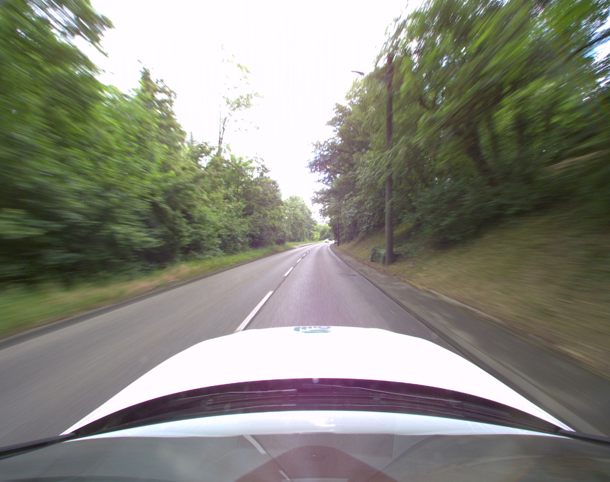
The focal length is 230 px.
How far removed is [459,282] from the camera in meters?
6.09

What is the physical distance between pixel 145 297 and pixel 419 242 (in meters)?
11.0

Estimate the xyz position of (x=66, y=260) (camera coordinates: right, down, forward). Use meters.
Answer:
(-6.20, 0.54, 5.83)

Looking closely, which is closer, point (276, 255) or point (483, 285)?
point (483, 285)

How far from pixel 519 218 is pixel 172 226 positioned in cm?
1246

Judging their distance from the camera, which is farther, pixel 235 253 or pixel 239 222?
pixel 239 222

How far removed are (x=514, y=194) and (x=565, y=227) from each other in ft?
7.67

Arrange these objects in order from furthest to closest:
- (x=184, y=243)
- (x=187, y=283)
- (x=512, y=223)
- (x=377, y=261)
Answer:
(x=377, y=261), (x=184, y=243), (x=187, y=283), (x=512, y=223)

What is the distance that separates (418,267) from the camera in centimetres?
871

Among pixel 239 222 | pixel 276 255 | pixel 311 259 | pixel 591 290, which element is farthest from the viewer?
pixel 276 255

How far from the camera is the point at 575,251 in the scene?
4.47 metres

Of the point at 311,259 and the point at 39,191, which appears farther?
the point at 311,259

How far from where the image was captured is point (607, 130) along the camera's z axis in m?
2.65

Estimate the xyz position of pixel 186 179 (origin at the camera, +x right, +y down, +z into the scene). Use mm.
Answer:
(-4607, -2229, 8598)

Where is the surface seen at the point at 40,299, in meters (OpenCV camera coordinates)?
(-4.94, 1.08, 4.20)

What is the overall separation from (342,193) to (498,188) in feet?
62.5

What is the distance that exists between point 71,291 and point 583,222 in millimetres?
11638

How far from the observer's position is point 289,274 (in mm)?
10256

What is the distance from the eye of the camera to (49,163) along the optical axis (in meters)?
4.66

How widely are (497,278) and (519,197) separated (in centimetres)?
357

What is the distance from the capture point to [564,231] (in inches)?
201

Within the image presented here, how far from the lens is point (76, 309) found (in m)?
4.64

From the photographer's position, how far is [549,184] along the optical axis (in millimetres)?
6678
